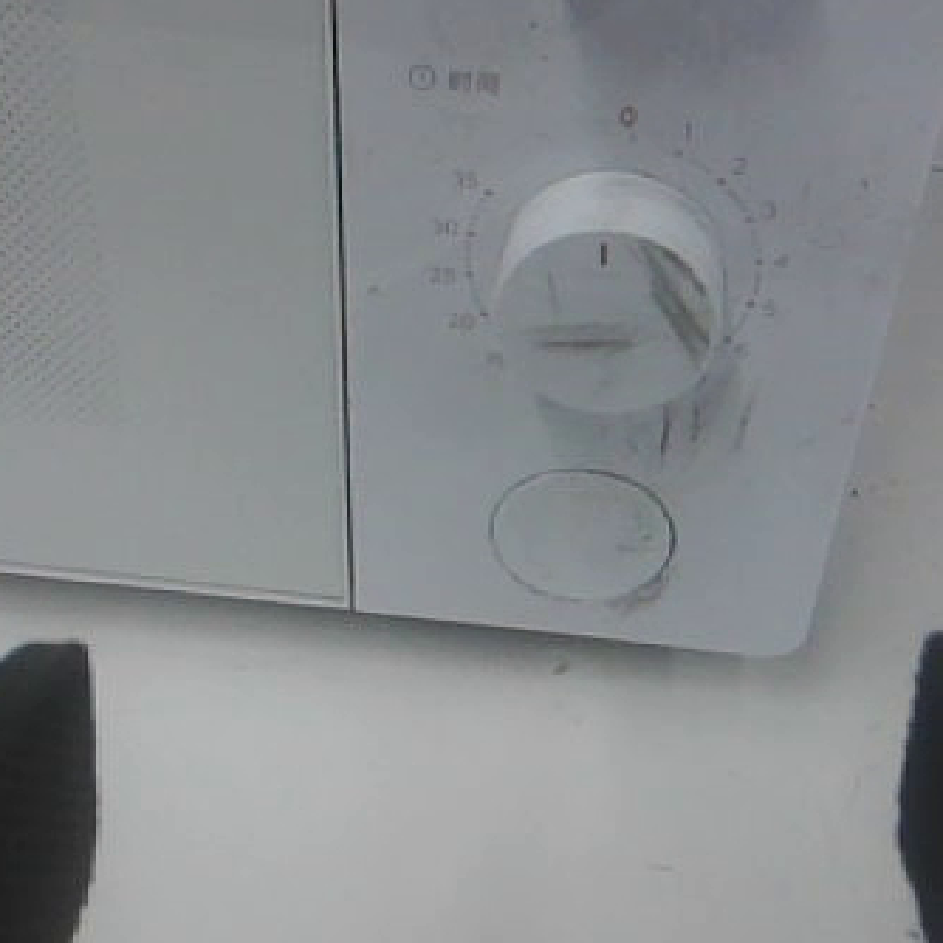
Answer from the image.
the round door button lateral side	right
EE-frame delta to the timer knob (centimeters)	right by 2; up by 1; forward by 11
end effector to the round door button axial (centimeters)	14
